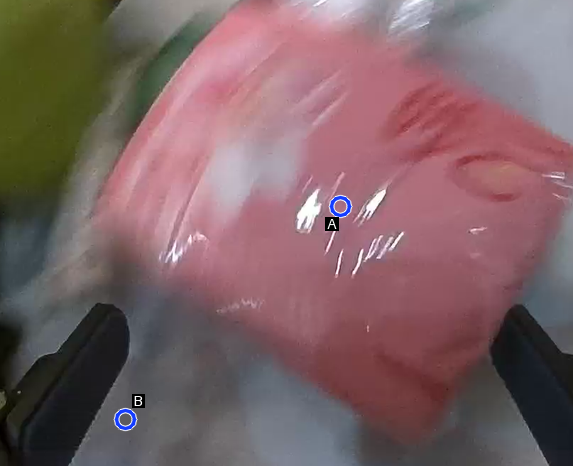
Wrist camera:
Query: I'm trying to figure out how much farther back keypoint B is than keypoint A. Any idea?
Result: Approximately 5.1 cm.
